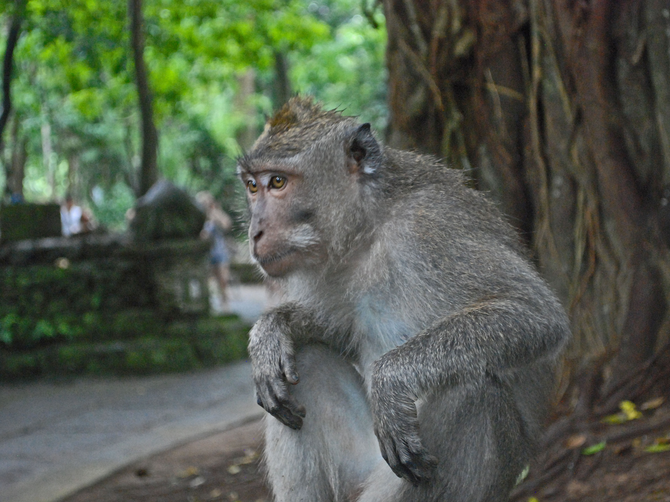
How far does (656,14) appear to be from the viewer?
3905mm

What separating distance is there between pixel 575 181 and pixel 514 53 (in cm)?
94

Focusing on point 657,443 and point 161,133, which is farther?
point 161,133

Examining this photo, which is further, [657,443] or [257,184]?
[657,443]

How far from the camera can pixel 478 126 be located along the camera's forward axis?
4.89 metres

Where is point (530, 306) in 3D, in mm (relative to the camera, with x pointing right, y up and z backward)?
(715, -204, -2675)

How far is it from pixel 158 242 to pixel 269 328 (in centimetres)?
673

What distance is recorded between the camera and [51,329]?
9.03 meters

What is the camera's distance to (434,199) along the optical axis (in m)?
2.90

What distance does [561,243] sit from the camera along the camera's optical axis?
4553 millimetres

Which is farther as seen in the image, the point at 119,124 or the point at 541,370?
the point at 119,124

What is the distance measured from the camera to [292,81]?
24.9 metres

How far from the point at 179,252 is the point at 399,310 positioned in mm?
6798

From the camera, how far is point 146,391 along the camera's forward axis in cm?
812

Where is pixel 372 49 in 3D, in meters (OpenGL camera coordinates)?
(1.01, 5.39, -19.69)

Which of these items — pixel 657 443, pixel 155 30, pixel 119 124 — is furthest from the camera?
pixel 119 124

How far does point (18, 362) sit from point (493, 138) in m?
6.69

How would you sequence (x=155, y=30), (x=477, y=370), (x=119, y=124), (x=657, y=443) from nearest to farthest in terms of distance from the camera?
(x=477, y=370), (x=657, y=443), (x=155, y=30), (x=119, y=124)

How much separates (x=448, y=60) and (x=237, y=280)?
665 inches

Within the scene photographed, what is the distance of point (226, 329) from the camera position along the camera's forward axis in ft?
31.3

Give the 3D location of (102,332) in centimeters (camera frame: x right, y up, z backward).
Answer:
(-288, -101, -918)

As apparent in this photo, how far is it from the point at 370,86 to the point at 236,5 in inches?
391

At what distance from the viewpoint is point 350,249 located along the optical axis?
116 inches
